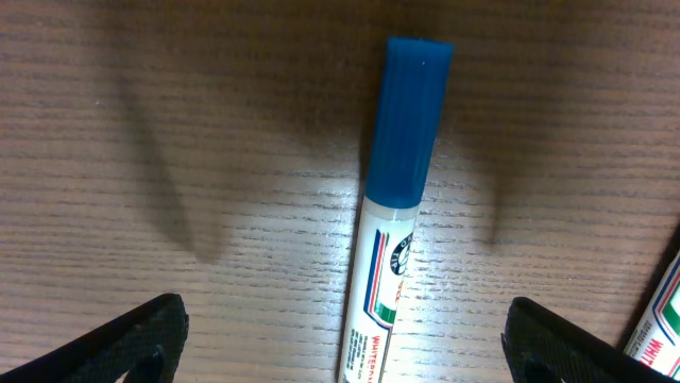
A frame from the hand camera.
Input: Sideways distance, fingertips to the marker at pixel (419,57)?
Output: right by 0.017 metres
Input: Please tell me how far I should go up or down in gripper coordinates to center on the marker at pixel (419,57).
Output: up by 0.066 metres
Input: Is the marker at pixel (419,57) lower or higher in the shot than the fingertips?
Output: higher
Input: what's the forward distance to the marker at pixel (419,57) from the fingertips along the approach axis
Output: about 0.008 metres
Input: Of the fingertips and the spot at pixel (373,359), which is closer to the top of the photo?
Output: the fingertips
